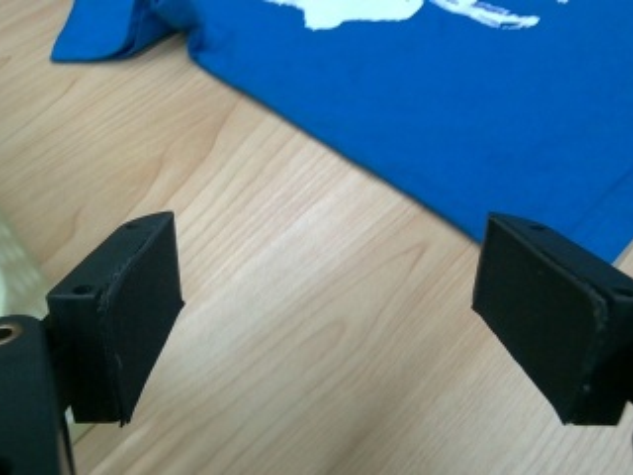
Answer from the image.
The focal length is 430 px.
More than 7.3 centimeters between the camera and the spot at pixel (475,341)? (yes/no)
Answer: Yes.
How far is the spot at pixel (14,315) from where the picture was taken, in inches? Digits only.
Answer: 2.7
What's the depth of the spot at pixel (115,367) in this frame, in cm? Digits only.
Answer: 7.2
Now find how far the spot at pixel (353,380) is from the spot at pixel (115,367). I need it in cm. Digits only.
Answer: 10.1
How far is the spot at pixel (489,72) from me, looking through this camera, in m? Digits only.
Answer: 0.237
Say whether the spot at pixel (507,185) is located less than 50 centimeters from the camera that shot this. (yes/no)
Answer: Yes.
